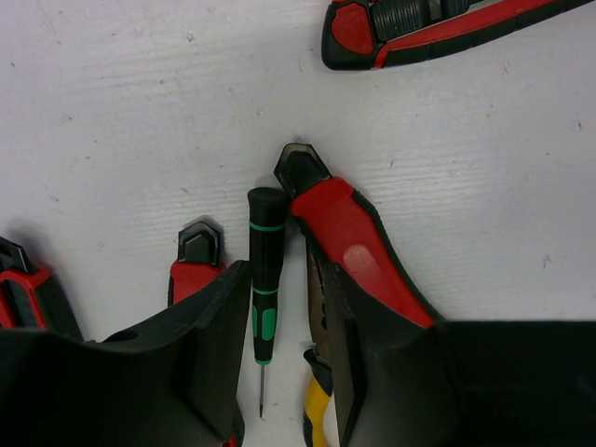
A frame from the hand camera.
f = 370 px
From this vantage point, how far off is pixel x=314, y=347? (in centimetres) 19.7 cm.
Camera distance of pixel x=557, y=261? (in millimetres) 175 mm.
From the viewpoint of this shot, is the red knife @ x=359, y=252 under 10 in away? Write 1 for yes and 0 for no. 1
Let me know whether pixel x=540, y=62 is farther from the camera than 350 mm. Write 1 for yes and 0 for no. 0
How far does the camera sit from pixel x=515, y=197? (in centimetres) 16.2 cm.
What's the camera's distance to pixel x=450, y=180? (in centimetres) 15.9 cm.
